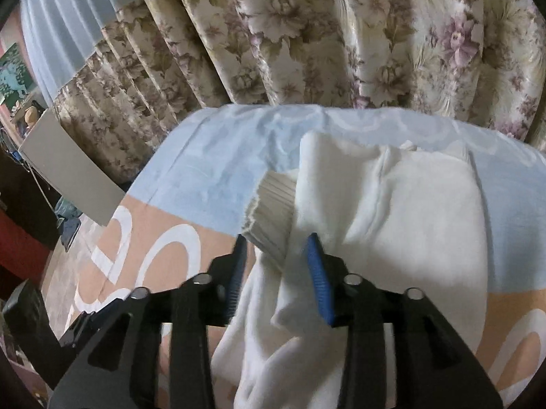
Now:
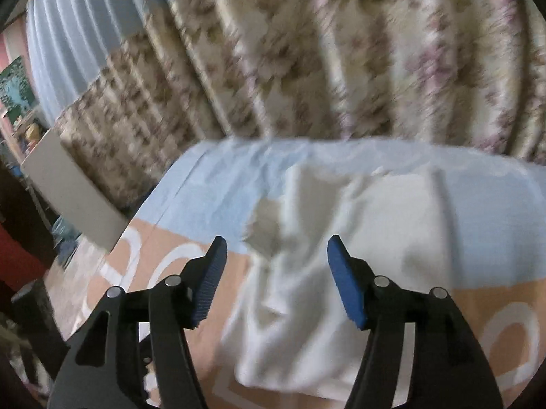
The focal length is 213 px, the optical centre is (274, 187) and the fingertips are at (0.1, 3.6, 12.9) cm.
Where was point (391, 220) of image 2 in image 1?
[421, 206]
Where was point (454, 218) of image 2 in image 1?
[486, 207]
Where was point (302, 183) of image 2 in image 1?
[320, 154]
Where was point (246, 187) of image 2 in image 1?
[249, 159]
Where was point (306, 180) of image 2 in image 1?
[324, 150]
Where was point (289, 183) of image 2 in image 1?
[304, 154]
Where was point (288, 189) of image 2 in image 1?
[303, 161]
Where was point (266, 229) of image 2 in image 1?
[274, 212]
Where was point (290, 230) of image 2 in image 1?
[305, 214]
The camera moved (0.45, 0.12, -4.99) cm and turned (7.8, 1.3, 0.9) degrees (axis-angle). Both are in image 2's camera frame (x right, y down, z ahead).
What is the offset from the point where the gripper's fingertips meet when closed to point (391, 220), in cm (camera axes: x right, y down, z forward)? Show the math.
Same point in image 1: (421, 206)
Lens distortion: too large to triangulate
Depth by eye ≈ 22.0 cm
Right of the camera ≈ 13.6 cm
Down from the camera ≈ 3.9 cm
Offset = (right, down, depth) − fingertips = (13.6, 3.9, 22.0) − (0.1, 3.6, 12.9) = (13.5, 0.3, 9.1) cm
Is that point where the fingertips would close? no
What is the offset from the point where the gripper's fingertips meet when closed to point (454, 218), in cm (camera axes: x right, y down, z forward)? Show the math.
Same point in image 1: (486, 207)
Lens distortion: too large to triangulate
Depth by eye ≈ 19.8 cm
Right of the camera ≈ 23.0 cm
Down from the camera ≈ 4.0 cm
Offset = (right, down, depth) − fingertips = (23.0, 4.0, 19.8) − (0.1, 3.6, 12.9) = (22.9, 0.4, 6.9) cm
Is that point where the fingertips would close? no
